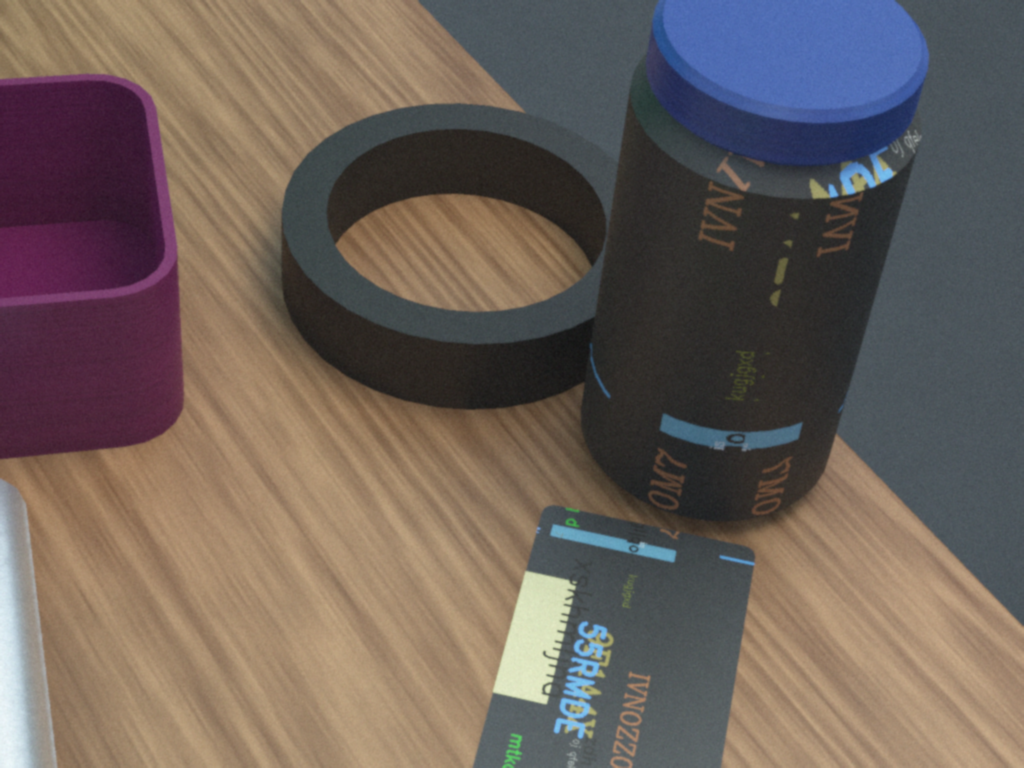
Q1. In terms of distance from the camera, by what margin does the spot at pixel (530, 389) exceed the spot at pixel (798, 30)?
A. 2.6 cm B. 17.3 cm C. 4.9 cm D. 9.2 cm
A1. D.

Q2. Tell me the distance from the viewpoint to the jar at (747, 245).
A. 43.0 cm B. 18.3 cm C. 28.0 cm
A2. A.

Q3. Tell me how far into the scene the spot at pixel (697, 148) sits, measured from the camera.
A. 42.4 cm B. 29.4 cm
A3. A.

